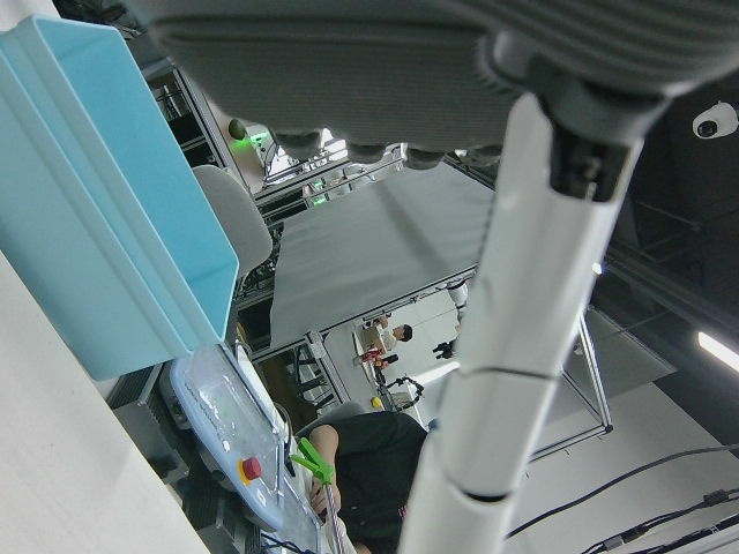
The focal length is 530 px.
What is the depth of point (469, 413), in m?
0.100
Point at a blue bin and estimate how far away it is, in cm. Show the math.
Position in the image: (113, 239)
Opposite edges: (5, 34), (173, 357)
Size in pixels = √((173 - 5)² + (357 - 34)²) = 364 px
Real size ≈ 30.4 cm
Distance from the camera = focal length · real size / size in pixels = 530 · 30.4 / 364 = 44.3 cm
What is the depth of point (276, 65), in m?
0.079
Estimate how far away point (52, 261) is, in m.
0.471
